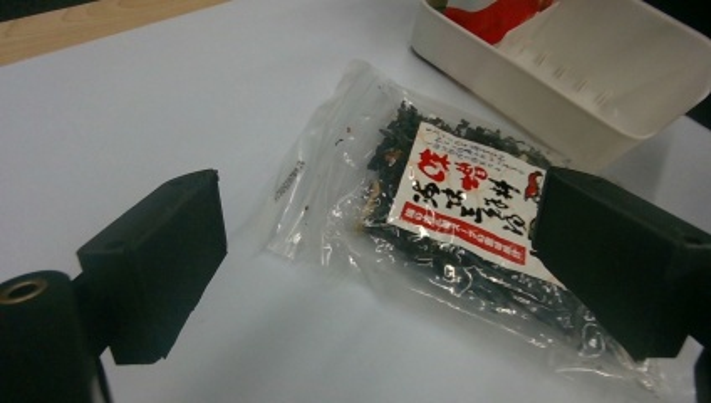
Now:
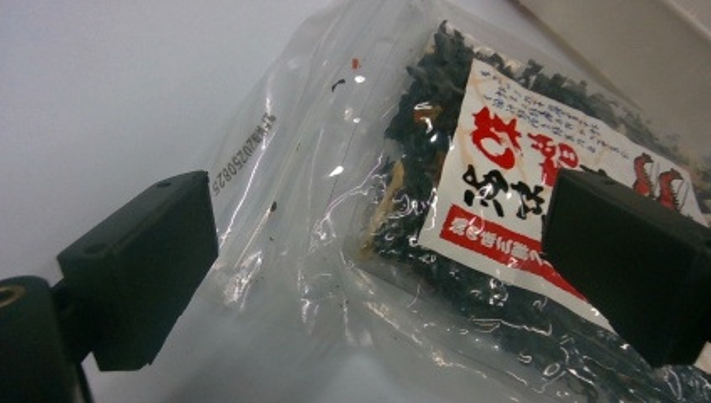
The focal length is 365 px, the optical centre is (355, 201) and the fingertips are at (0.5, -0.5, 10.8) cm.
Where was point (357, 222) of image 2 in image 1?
[352, 212]
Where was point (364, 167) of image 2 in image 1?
[355, 184]
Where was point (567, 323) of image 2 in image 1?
[475, 260]
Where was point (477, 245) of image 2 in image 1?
[421, 222]
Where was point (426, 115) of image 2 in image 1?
[392, 155]
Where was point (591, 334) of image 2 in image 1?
[488, 266]
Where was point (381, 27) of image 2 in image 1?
[364, 107]
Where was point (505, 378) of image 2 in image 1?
[439, 292]
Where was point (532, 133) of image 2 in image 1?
[458, 162]
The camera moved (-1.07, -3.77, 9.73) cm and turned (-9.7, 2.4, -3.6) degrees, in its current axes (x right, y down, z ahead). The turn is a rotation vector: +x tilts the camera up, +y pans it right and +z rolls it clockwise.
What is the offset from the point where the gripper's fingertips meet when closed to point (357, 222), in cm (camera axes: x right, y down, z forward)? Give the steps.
Match in image 1: (352, 212)
Lens distortion: small
Corrected for the turn = (352, 212) rotated by (9.7, -2.4, 3.6) degrees = (338, 149)
Disparity in y = 149 - 222 = -73 px
Pixels from centre = 149 - 201 = -52 px
Depth = (focal length · move down - pixels from centre · move ahead) / disparity = (365 · (-3.77) - (-52) · 9.73) / (-73) = (-1376.05 - (-505.96)) / (-73) = -870.09 / (-73) = 11.9 cm
Right of the camera = (x - centre x) · depth / focal length = (357 - 355) · 11.9 / 365 = 0.1 cm
Down from the camera = (y - centre y) · depth / focal length = (222 - 201) · 11.9 / 365 = 0.7 cm
Offset = (right, down, depth) - fingertips = (0.1, 0.7, 11.9) - (0.5, -0.5, 10.8) = (-0.4, 1.2, 1.1) cm
Between the fingers? maybe
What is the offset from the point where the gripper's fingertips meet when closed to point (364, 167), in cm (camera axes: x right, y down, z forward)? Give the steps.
Match in image 1: (355, 184)
Lens distortion: small
Corrected for the turn = (355, 184) rotated by (9.7, -2.4, 3.6) degrees = (343, 121)
Disparity in y = 121 - 167 = -46 px
Pixels from centre = 121 - 201 = -80 px
Depth = (focal length · move down - pixels from centre · move ahead) / disparity = (365 · (-3.77) - (-80) · 9.73) / (-46) = (-1376.05 - (-778.4)) / (-46) = -597.65 / (-46) = 13.0 cm
Right of the camera = (x - centre x) · depth / focal length = (364 - 355) · 13.0 / 365 = 0.3 cm
Down from the camera = (y - centre y) · depth / focal length = (167 - 201) · 13.0 / 365 = -1.2 cm
Offset = (right, down, depth) - fingertips = (0.3, -1.2, 13.0) - (0.5, -0.5, 10.8) = (-0.2, -0.7, 2.2) cm
Between the fingers? no
